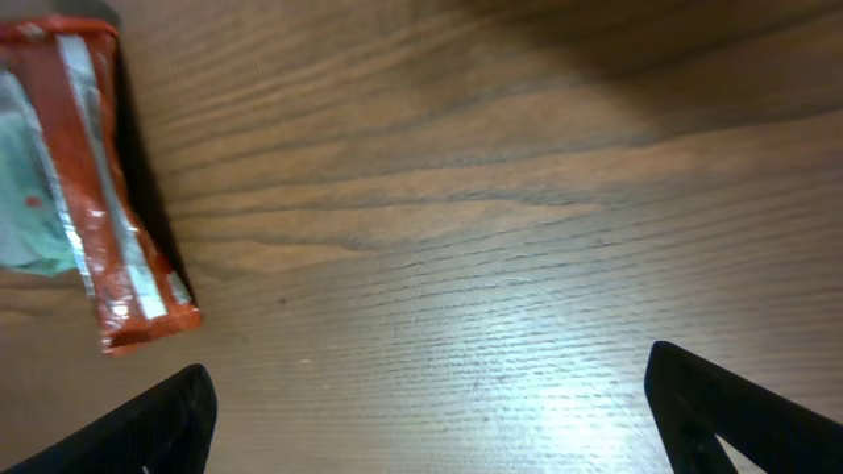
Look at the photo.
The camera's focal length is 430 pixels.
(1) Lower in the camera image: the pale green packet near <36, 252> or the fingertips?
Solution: The fingertips
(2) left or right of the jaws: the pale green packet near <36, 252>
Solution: Left
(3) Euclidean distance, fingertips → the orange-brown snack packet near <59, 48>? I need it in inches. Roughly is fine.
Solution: Around 9 in
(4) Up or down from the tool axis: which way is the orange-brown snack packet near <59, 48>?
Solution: Up
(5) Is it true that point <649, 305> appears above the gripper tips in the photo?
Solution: Yes
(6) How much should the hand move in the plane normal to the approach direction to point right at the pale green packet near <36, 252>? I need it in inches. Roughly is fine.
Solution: Left 8 in, down 1 in
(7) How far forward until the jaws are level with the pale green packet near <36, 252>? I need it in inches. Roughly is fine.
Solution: Around 5 in
